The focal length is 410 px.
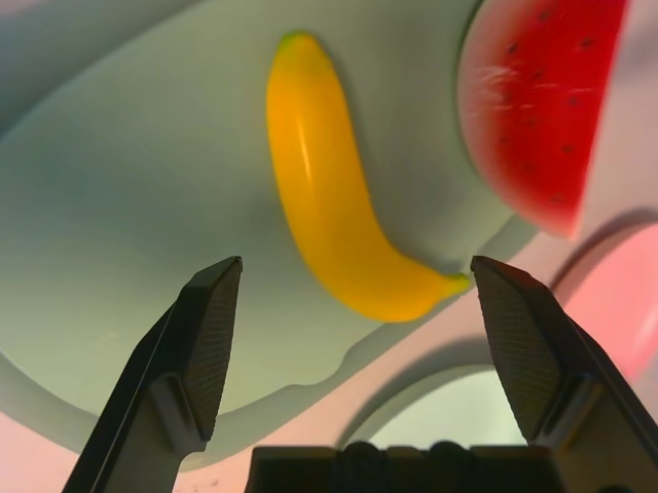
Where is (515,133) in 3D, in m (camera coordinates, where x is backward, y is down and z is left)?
(-0.193, -0.054, -0.092)

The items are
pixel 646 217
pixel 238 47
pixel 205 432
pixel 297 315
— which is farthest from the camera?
pixel 646 217

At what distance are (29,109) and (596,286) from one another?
35.9 cm

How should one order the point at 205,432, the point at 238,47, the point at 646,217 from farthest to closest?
the point at 646,217 → the point at 238,47 → the point at 205,432

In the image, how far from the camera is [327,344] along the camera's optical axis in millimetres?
224

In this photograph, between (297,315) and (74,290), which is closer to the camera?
(74,290)

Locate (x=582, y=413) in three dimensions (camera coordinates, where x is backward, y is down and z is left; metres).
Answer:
(-0.078, 0.033, -0.050)

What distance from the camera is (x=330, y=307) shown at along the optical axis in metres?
0.216

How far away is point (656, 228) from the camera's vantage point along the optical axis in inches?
12.07

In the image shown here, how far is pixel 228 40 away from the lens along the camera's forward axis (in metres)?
0.150

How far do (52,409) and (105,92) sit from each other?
0.450 ft

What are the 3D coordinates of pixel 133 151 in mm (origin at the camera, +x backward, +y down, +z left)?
(-152, -36, 72)

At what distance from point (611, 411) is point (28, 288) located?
18.6 cm

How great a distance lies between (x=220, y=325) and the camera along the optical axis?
10.6cm

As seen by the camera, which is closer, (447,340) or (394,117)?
(394,117)

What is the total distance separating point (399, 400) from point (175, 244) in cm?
17.5

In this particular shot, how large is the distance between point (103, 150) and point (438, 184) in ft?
0.515

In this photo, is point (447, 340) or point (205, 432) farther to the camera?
point (447, 340)

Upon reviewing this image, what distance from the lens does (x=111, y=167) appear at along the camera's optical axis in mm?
151

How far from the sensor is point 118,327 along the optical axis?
175 millimetres

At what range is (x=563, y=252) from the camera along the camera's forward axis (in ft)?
0.929

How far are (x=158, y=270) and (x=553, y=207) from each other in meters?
0.191

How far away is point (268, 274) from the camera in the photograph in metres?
0.194
